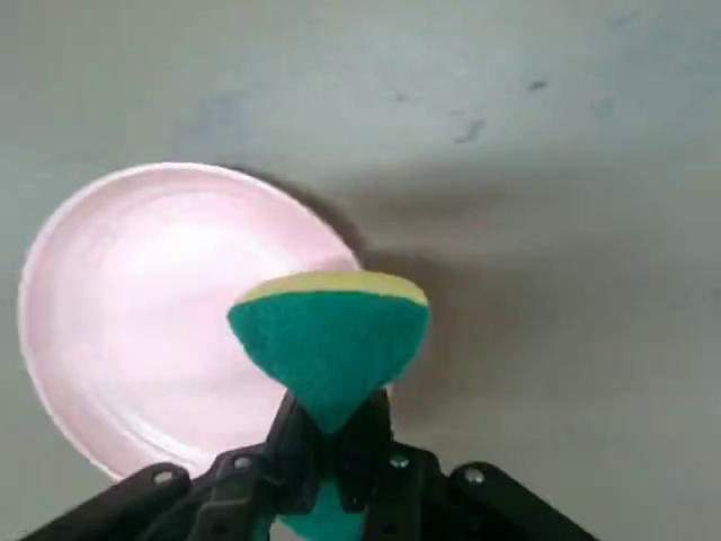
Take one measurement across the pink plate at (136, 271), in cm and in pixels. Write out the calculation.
Physical size ≈ 12.6 cm
Edges: (34, 245), (251, 364)
Size in the image = √((251 - 34)² + (364 - 245)²) = 247 px
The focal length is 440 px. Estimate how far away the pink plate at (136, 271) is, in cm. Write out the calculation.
Depth = focal length × physical size / size in the image = 440 × 12.6 / 247 = 22.4 cm
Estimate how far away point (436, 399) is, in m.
0.243
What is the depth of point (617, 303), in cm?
21.7
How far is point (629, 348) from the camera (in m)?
0.222
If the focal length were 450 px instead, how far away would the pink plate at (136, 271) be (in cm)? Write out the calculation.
Depth = focal length × physical size / size in the image = 450 × 12.6 / 247 = 23.0 cm
